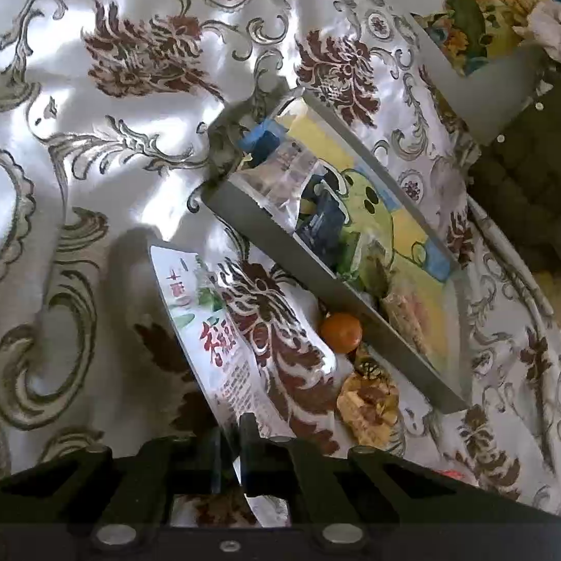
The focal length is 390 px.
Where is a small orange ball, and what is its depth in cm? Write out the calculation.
Position in the image: (342, 331)
Opposite edges: (327, 317), (357, 347)
Size in the image = √((357 - 327)² + (347 - 317)²) = 42 px
Physical size ≈ 3.5 cm
Depth = focal length × physical size / size in the image = 390 × 3.5 / 42 = 32.5 cm
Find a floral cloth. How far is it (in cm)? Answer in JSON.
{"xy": [9, 136], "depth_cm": 12.6}
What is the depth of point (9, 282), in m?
0.134
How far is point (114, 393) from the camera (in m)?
0.166
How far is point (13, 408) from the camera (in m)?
0.127
